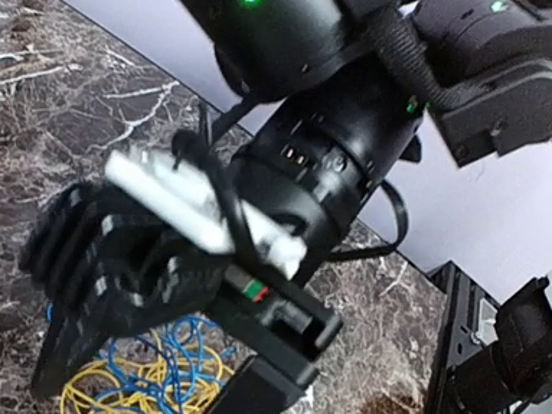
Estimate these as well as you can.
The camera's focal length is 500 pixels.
depth from camera for the spot at (209, 367)
A) 14.3 cm B) 21.6 cm C) 32.7 cm D) 9.5 cm
-> C
Which is more close to camera, the spot at (183, 382) or the spot at (346, 0)?
A) the spot at (346, 0) B) the spot at (183, 382)
-> A
What's the depth to the spot at (78, 381)?
A) 115.5 cm B) 26.9 cm C) 43.7 cm D) 71.0 cm
-> B
how about the spot at (186, 349), is it farther than 20 cm from the camera
A) Yes B) No
-> A
Which is farther away in this picture, the spot at (175, 120) or the spot at (97, 175)?
A) the spot at (97, 175) B) the spot at (175, 120)
-> B
What's the distance between the spot at (186, 349) and the spot at (346, 0)?
A) 24.9 cm B) 50.2 cm
-> A
